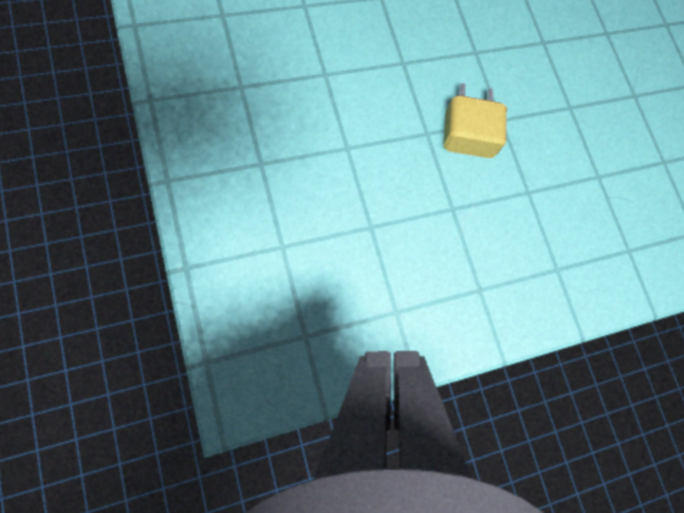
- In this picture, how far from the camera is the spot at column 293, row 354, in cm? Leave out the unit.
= 32
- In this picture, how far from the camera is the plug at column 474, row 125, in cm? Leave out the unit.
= 35
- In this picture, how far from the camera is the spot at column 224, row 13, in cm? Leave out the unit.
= 38
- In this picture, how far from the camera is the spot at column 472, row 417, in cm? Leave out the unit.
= 102
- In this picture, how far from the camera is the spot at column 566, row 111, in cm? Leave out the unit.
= 39
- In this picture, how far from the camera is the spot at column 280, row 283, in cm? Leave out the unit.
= 33
